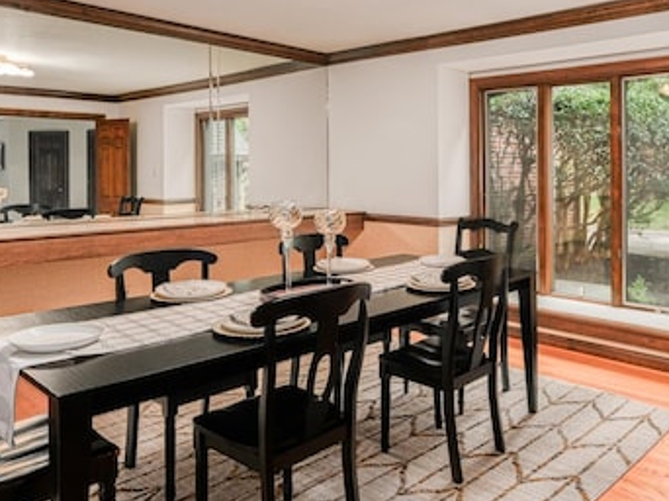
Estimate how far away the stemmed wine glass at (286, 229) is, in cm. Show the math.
Edge pixels: (286, 201), (286, 289)
Real size: about 37.5 cm
Apparent size = 289 - 201 = 88 px
Focal length: about 610 px
Distance = focal length * real size / apparent size = 610 * 37.5 / 88 = 259.9 cm
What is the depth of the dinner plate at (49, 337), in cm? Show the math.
Edge pixels: (8, 342), (102, 330)
Real size: about 29.7 cm
Apparent size = sqrt((102 - 8)^2 + (342 - 330)^2) = 95 px
Distance = focal length * real size / apparent size = 610 * 29.7 / 95 = 190.7 cm
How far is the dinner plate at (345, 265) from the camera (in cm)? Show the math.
Edge pixels: (316, 266), (373, 266)
Real size: about 29.7 cm
Apparent size = 373 - 316 = 57 px
Distance = focal length * real size / apparent size = 610 * 29.7 / 57 = 317.8 cm
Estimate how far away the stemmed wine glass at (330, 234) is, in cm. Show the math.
Edge pixels: (317, 212), (331, 282)
Real size: about 32.9 cm
Apparent size = sqrt((331 - 317)^2 + (282 - 212)^2) = 71 px
Distance = focal length * real size / apparent size = 610 * 32.9 / 71 = 282.7 cm
